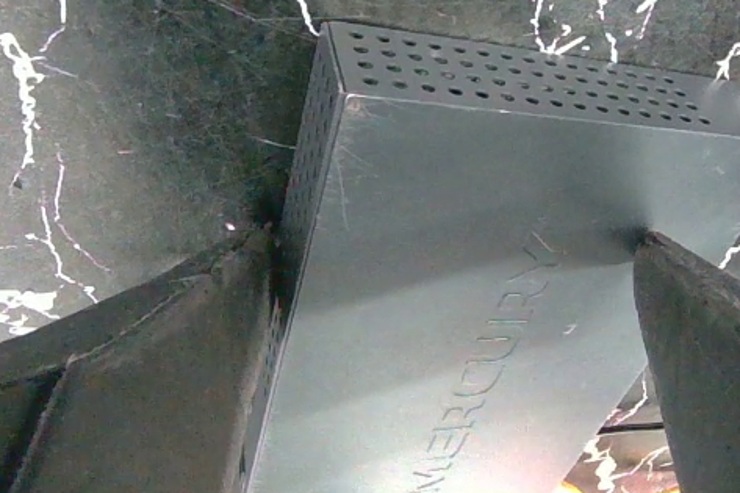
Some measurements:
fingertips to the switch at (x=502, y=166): 0.032 m
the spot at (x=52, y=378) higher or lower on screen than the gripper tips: lower
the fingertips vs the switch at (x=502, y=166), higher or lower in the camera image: lower
